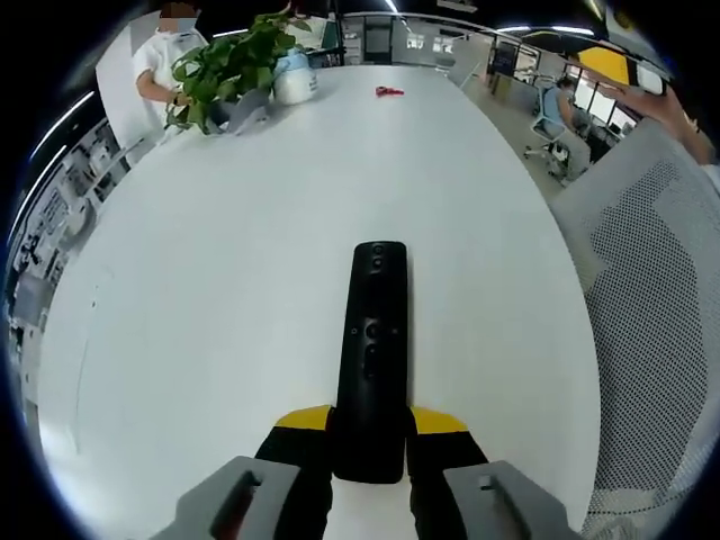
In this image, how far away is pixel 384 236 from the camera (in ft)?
0.619

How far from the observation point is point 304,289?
166 millimetres

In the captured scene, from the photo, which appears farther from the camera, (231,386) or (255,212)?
(255,212)

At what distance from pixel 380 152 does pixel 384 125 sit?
4.00 inches

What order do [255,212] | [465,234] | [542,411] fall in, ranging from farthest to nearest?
[255,212], [465,234], [542,411]

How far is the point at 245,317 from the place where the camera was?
0.507ft

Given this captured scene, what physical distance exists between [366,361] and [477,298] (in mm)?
95

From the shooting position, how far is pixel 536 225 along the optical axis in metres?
0.199

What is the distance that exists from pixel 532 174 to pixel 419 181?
2137 mm

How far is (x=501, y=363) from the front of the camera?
13.5 cm

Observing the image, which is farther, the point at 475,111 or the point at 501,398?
the point at 475,111

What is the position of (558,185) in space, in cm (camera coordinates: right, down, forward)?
(173.9, -95.5, 154.8)

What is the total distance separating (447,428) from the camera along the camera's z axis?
80mm

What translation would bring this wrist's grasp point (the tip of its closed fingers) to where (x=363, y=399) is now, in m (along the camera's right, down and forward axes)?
(-0.001, 0.003, -0.020)

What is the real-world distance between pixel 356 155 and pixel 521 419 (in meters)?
0.309

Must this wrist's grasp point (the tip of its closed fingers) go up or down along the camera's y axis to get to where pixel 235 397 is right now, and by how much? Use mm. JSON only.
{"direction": "down", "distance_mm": 22}

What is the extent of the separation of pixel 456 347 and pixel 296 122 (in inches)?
17.23

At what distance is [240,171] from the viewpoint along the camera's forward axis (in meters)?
0.259

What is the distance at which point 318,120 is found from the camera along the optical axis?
334 mm

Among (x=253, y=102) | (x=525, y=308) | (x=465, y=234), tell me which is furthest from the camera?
(x=253, y=102)

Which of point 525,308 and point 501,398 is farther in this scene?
point 525,308

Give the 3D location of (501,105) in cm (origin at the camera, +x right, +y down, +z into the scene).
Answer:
(212.2, -299.8, 259.6)

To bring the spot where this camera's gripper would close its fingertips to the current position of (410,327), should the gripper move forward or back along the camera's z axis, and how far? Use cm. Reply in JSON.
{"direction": "forward", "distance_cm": 2.6}

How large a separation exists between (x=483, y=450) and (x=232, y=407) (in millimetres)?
162

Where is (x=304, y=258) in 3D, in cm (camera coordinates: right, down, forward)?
(-5.3, -2.3, 18.0)

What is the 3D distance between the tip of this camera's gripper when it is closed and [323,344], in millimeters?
38

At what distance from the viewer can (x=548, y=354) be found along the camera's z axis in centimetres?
13.4
